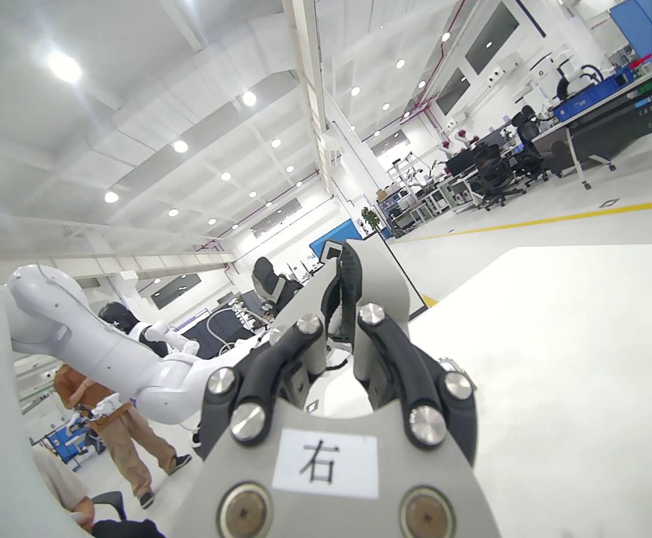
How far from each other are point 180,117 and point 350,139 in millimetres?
3271

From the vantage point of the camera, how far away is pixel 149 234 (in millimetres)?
5010

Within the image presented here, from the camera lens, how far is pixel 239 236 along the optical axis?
6481mm

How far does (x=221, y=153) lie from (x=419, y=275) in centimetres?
410.7

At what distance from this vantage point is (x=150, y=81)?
100.78 inches

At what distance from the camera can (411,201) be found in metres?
6.354

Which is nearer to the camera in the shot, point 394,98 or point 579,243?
point 579,243

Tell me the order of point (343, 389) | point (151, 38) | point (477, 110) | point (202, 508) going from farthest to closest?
1. point (477, 110)
2. point (151, 38)
3. point (343, 389)
4. point (202, 508)

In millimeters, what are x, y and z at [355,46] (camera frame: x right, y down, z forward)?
(302, -3293, 3676)

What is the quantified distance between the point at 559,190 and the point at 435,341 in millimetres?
3584

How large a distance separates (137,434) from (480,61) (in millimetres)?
9231

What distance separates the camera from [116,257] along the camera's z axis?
4840 mm

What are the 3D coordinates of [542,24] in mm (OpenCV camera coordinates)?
(3930, -4468, 4216)

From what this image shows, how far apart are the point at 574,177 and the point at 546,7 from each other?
3.905 meters

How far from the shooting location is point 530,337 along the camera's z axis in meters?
0.341

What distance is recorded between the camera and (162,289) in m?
6.217

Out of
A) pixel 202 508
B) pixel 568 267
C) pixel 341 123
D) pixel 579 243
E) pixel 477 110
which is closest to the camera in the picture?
pixel 202 508

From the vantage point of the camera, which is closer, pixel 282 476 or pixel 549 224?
pixel 282 476

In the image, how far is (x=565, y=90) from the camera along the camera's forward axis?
2.653m

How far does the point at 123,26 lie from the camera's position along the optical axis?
1.971 m

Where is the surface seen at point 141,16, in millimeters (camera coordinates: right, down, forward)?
(-1842, -2271, 1995)

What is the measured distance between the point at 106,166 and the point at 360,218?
514.5 centimetres

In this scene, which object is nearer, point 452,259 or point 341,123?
point 452,259
